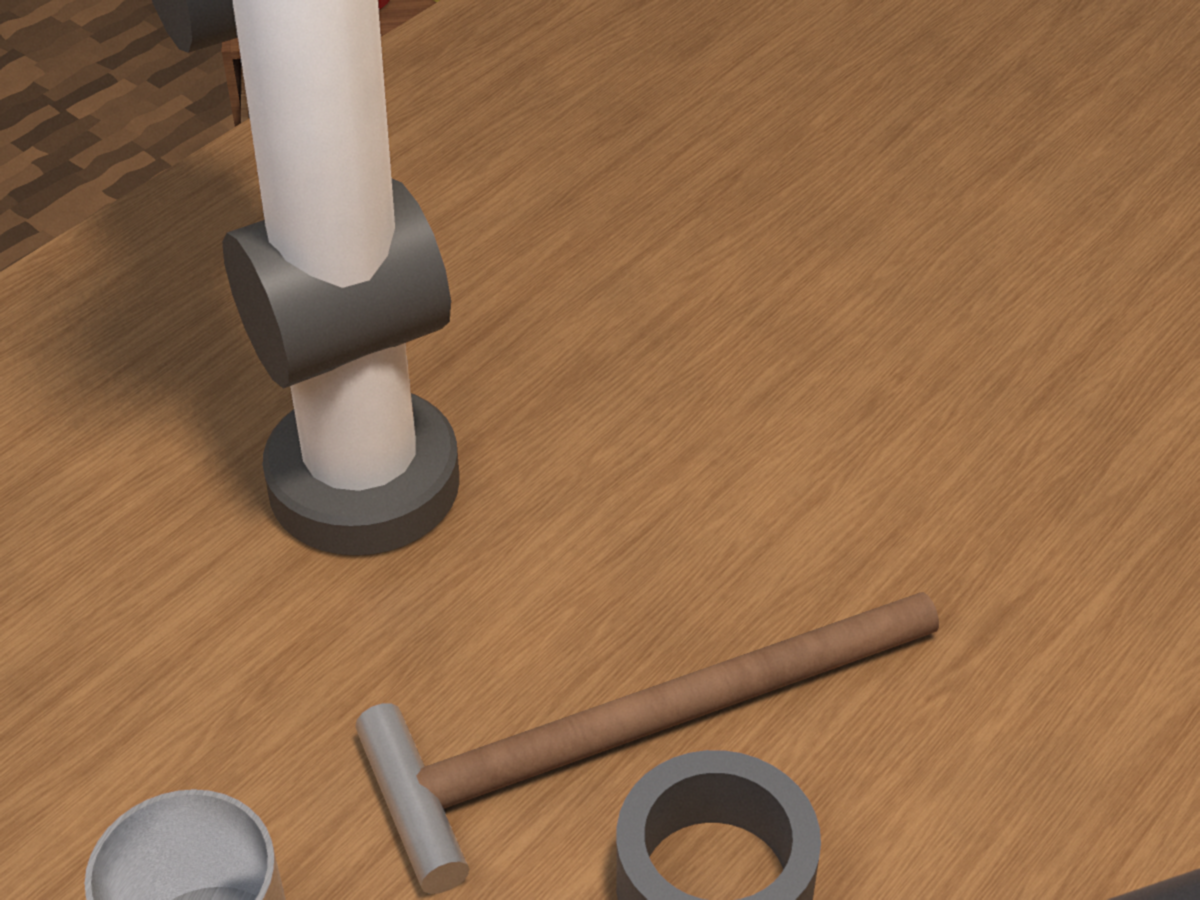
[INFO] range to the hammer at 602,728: 104 cm
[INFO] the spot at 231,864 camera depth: 98 cm
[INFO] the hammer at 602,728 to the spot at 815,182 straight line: 54 cm
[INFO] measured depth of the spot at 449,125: 146 cm
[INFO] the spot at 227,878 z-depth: 99 cm
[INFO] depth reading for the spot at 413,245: 104 cm
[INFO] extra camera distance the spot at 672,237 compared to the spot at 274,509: 20 cm
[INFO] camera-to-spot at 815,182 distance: 141 cm
